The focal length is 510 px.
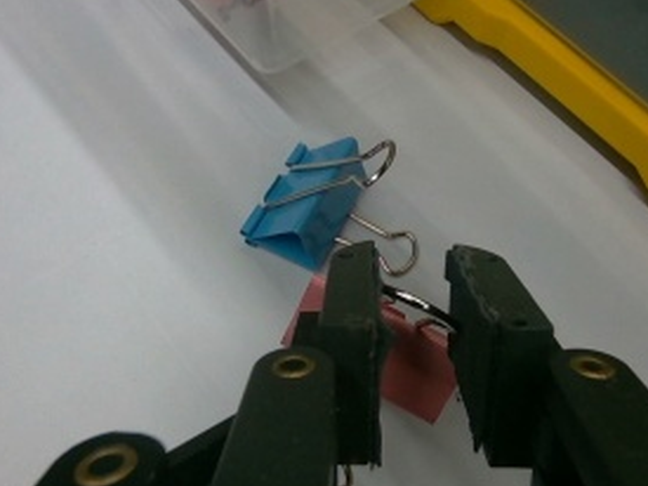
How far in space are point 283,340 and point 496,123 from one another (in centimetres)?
12.8

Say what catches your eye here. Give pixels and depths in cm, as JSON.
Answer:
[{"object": "red metal binder clip", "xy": [415, 373], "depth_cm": 11.2}]

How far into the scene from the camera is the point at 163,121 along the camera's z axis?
19.7cm

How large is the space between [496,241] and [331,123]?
78 mm

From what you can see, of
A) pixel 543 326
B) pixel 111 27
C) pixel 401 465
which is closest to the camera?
pixel 543 326

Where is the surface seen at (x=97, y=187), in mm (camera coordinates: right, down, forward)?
(-76, -19, 181)

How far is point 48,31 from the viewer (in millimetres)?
215

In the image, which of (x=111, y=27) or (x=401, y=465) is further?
(x=111, y=27)

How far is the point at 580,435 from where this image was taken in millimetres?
56

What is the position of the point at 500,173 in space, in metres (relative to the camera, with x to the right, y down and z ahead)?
(0.069, -0.027, 0.195)

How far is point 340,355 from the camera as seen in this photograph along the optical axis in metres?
0.074

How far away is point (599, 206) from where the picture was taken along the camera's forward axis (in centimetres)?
19.0

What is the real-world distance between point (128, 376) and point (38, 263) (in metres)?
0.048

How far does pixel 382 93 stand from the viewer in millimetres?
211

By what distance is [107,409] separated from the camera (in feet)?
0.480

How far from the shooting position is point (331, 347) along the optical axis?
0.074 metres

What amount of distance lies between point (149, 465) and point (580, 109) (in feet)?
0.656

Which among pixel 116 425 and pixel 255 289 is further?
pixel 255 289
